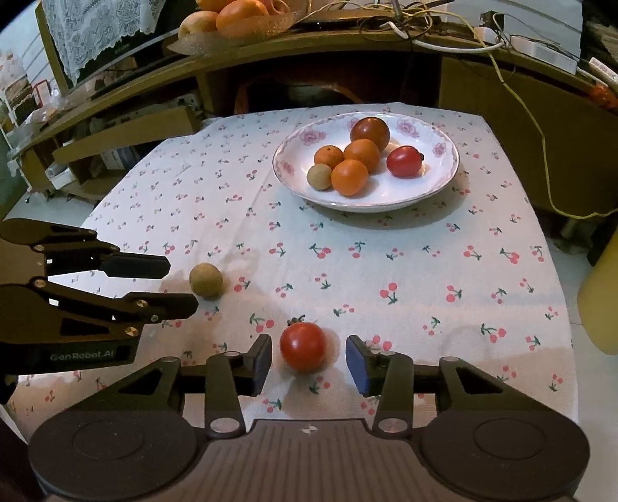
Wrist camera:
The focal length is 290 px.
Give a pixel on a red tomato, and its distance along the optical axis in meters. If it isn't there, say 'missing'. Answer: x=303, y=346, 0.138 metres
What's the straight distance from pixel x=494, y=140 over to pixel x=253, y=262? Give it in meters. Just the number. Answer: 0.334
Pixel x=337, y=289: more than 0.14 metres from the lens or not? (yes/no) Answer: Yes
